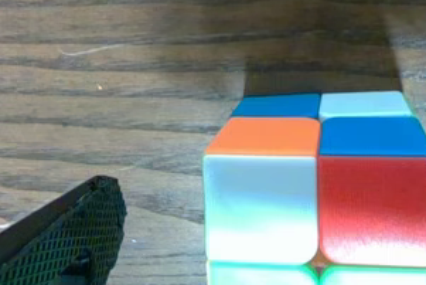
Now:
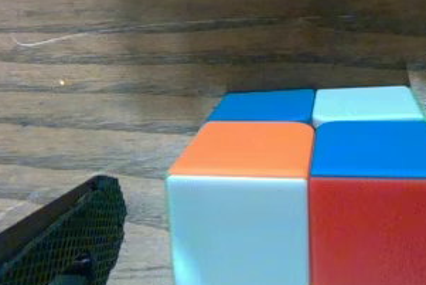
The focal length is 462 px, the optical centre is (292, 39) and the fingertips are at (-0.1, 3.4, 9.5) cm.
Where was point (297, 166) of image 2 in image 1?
[308, 148]
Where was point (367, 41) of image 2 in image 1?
[365, 52]
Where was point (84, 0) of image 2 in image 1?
[121, 16]
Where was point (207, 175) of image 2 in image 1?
[236, 154]
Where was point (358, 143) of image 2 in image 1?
[357, 133]
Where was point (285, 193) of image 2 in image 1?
[298, 168]
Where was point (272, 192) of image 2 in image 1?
[287, 167]
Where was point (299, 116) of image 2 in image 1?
[307, 113]
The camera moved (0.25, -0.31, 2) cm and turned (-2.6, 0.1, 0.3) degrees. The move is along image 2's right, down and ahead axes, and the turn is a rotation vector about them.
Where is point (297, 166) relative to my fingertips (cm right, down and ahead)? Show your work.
Match in image 1: (308, 148)
Lens distortion: small
With the camera's turn undone = (308, 148) rotated by (2.6, -0.1, -0.3) degrees = (308, 126)
Shift in y = 126 − 166 = -40 px
Pixels from centre = 126 − 39 = 87 px
Depth = (focal length × move down − pixels from centre × move ahead) / shift = (462 × (-0.31) − 87 × 2) / (-40) = (-143.22 − 174) / (-40) = -317.22 / (-40) = 7.9 cm
Right of the camera = (x − centre x) × depth / focal length = (297 − 292) × 7.9 / 462 = 0.1 cm
Down from the camera = (y − centre y) × depth / focal length = (166 − 39) × 7.9 / 462 = 2.2 cm
Offset = (right, down, depth) − fingertips = (0.1, 2.2, 7.9) − (-0.1, 3.4, 9.5) = (0.2, -1.2, -1.6) cm
Would the fingertips close on that exact spot? maybe
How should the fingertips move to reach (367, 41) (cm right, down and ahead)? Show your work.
Match in image 1: (365, 52)
Lens distortion: small
With the camera's turn undone = (365, 52) rotated by (2.6, -0.1, -0.3) degrees = (364, 31)
Shift in y = 31 − 41 = -10 px
Pixels from centre = 31 − 39 = -8 px
Depth = (focal length × move down − pixels from centre × move ahead) / shift = (462 × (-0.31) − (-8) × 2) / (-10) = (-143.22 − (-16)) / (-10) = -127.22 / (-10) = 12.7 cm
Right of the camera = (x − centre x) × depth / focal length = (367 − 292) × 12.7 / 462 = 2.1 cm
Down from the camera = (y − centre y) × depth / focal length = (41 − 39) × 12.7 / 462 = 0.1 cm
Offset = (right, down, depth) − fingertips = (2.1, 0.1, 12.7) − (-0.1, 3.4, 9.5) = (2.2, -3.3, 3.2) cm
Would the fingertips close on that exact spot? no
